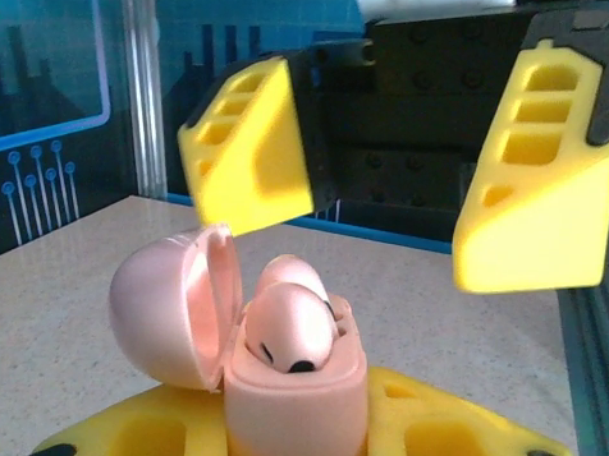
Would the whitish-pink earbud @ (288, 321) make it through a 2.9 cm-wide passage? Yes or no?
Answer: yes
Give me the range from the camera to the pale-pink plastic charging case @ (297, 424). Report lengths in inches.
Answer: 2.4 in
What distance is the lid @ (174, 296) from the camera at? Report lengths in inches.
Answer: 2.5 in
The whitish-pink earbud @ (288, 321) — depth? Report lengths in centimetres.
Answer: 6.7 cm
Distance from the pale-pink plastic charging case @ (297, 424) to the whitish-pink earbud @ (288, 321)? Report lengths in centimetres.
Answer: 1.3 cm
